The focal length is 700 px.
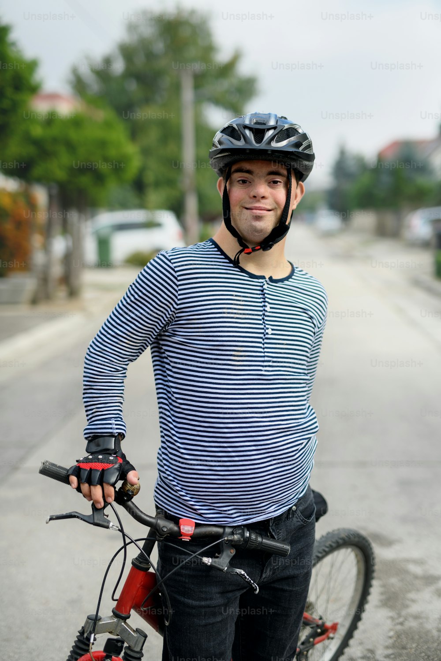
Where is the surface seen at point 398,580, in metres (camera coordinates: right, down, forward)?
(0.93, 1.31, 3.65)

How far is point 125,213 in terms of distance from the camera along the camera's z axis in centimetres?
2519

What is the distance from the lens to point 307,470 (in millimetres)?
2137

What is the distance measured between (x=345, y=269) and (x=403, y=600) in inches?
773

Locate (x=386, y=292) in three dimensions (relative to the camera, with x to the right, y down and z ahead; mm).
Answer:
(3964, -911, 16594)

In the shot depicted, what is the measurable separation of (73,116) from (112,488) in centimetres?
1306

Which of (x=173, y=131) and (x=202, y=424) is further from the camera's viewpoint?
(x=173, y=131)

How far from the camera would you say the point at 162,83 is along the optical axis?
37906 millimetres

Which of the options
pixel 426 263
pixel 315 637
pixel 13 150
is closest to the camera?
pixel 315 637

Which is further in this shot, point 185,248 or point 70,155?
point 70,155

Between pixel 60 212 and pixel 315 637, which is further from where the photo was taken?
pixel 60 212

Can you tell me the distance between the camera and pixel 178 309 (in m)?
1.89

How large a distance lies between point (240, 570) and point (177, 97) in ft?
117

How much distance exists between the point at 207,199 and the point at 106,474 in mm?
33746

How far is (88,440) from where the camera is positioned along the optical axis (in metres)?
1.86

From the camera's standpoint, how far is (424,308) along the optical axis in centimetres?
1385

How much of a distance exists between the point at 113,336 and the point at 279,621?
3.26ft

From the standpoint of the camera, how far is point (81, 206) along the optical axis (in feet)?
49.8

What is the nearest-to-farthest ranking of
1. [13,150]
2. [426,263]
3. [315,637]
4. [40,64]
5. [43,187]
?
[315,637] → [40,64] → [13,150] → [43,187] → [426,263]

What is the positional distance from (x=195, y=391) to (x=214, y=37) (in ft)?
127

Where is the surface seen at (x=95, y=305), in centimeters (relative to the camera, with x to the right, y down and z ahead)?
(-256, -51, 1426)

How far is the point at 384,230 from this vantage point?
42.2m

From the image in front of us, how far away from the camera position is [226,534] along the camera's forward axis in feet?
6.17
